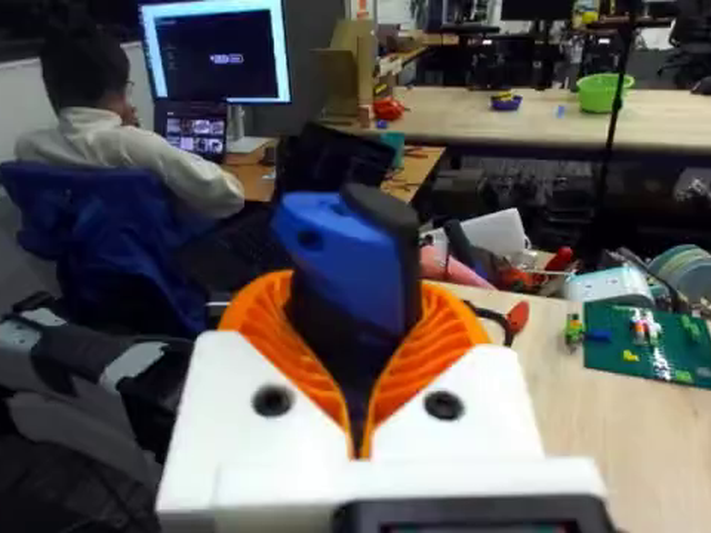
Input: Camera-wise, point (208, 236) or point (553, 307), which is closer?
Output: Point (553, 307).
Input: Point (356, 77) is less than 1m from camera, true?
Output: No.
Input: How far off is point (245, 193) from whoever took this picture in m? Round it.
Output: ~1.6m.
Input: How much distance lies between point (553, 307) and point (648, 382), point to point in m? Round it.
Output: ~0.2m.
